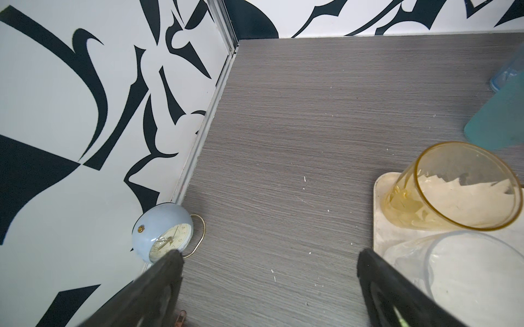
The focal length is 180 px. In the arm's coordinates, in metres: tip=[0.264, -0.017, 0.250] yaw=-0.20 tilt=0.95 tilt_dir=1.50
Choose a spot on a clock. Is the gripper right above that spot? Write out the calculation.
Clock: at (161, 234)
Where the gripper would land: (292, 258)
Gap right in the image: about -0.187 m
Gap up in the image: about 0.031 m
Image right, in the arm's axes = (cos(yaw), sin(yaw)) = (cos(-0.20), sin(-0.20)) = (0.980, -0.199)
Image up, in the arm's axes = (-sin(yaw), cos(yaw)) = (0.199, 0.980)
Move = gap right * image right + gap up * image up = -0.187 * (0.980, -0.199) + 0.031 * (0.199, 0.980) = (-0.177, 0.068) m
New position = tip + move = (0.264, -0.017) + (-0.177, 0.068) = (0.087, 0.051) m
Distance to move = sqrt((-0.177)^2 + 0.068^2) = 0.190 m
Lined up (within 0.02 m)? 0.190 >= 0.02, so no
